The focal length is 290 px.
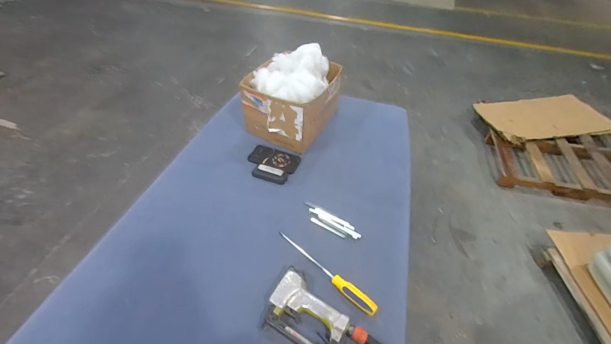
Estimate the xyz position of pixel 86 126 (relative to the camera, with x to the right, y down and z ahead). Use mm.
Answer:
(-1655, -341, 2150)

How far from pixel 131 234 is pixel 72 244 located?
1.14 meters

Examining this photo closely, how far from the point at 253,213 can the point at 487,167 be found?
1.92 meters

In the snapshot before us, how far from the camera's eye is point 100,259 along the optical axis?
69.5 centimetres

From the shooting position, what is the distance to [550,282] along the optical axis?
1.41 metres

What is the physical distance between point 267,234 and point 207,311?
0.22 m

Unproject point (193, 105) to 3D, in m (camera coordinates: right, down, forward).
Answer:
(-0.942, -0.556, 2.398)

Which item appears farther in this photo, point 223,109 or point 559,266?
point 559,266

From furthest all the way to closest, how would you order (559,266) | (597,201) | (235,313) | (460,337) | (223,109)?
(597,201) → (559,266) → (460,337) → (223,109) → (235,313)

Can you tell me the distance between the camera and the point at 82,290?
0.64 m

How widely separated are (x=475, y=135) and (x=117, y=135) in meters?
2.77

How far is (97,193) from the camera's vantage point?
1.72 m

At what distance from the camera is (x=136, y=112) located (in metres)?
2.28

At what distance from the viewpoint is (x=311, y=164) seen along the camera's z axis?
0.92 m

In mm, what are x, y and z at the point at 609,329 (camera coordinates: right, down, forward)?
(1259, 653, 1183)

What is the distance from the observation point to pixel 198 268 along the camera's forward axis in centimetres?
68.0

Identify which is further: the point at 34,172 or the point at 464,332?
the point at 34,172

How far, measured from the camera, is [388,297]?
659mm

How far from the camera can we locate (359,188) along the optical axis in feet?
2.78

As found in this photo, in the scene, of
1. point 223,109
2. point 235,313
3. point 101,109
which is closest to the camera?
point 235,313

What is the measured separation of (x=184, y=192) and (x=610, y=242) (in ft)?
5.93

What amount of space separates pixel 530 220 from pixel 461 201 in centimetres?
40.8

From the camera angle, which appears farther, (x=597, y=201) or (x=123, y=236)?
(x=597, y=201)
